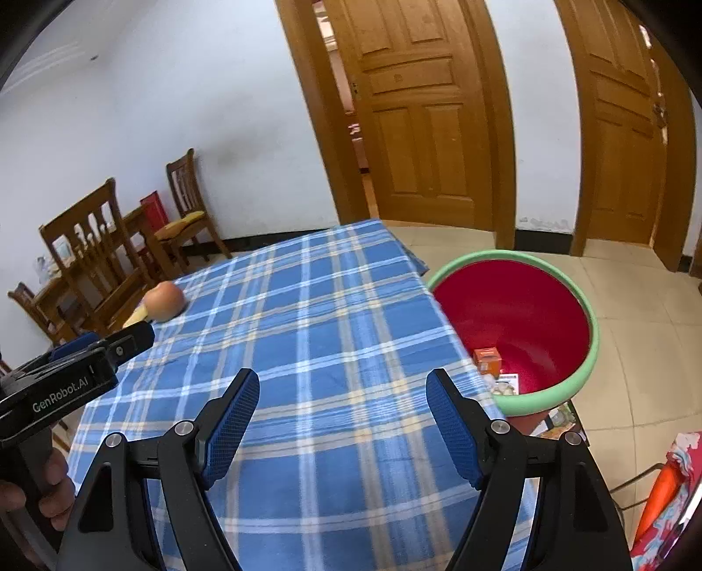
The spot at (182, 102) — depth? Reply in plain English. 125.0 cm.
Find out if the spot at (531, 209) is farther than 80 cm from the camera Yes.
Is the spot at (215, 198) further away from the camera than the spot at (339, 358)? Yes.
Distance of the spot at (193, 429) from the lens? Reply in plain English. Its depth is about 6.8 cm.
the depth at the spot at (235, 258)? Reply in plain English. The spot at (235, 258) sits about 51.5 cm away.
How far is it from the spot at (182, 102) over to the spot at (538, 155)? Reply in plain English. That's roughly 217.3 cm.
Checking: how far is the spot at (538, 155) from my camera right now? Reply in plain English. Its depth is about 86.7 cm.
